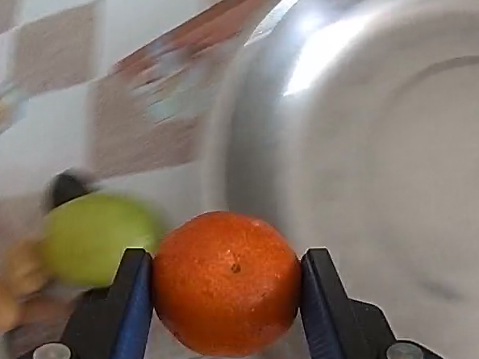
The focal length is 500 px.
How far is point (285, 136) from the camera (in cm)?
21.1
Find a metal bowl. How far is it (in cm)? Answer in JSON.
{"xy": [472, 110], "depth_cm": 19.7}
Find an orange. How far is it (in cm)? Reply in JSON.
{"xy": [225, 274], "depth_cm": 10.6}
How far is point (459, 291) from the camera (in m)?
0.17
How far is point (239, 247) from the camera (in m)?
0.11
